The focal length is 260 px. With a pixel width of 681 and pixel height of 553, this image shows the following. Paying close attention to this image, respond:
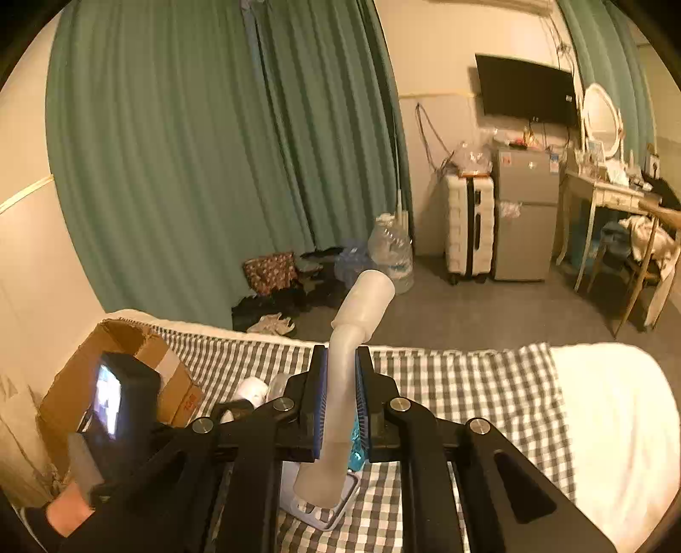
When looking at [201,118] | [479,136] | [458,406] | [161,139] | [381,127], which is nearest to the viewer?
[458,406]

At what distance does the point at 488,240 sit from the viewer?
4.149 ft

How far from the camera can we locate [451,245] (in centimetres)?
135.3

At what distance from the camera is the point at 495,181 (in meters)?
1.13

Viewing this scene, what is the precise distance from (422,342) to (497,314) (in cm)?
45.6

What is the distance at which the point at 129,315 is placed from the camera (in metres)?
0.60

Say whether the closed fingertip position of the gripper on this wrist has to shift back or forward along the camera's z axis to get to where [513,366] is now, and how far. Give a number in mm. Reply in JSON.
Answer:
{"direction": "forward", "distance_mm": 153}

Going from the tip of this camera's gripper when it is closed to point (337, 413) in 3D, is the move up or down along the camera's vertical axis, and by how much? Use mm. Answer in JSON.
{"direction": "down", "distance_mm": 20}

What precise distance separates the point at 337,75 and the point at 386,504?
2037mm

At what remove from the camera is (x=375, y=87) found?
133.5 cm

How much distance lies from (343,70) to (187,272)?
159.0 centimetres

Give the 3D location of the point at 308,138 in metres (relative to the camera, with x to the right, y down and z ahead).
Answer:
(-0.235, -1.068, 1.687)

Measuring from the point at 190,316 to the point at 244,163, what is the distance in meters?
0.97

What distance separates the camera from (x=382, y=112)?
142.7cm

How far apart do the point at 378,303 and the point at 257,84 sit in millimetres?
2002

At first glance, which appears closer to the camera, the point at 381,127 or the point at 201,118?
the point at 201,118

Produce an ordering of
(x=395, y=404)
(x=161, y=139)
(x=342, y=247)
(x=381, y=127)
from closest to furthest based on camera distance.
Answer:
(x=395, y=404), (x=161, y=139), (x=381, y=127), (x=342, y=247)

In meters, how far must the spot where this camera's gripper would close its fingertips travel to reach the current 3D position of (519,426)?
0.26

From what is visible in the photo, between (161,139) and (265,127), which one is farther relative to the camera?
(265,127)

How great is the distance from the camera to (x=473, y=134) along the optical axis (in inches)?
50.60

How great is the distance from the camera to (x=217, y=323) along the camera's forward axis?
49.08 inches

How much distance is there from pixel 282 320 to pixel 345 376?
1.28m

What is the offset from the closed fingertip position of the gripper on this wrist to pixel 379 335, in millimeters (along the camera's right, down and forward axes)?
(187, 203, 1109)

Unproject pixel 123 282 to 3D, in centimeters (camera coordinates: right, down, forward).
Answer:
(-86.9, -1.1, 78.3)

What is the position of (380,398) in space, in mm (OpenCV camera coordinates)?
(13, 37, 80)

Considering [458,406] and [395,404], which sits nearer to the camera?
[395,404]

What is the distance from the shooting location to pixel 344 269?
1.55 metres
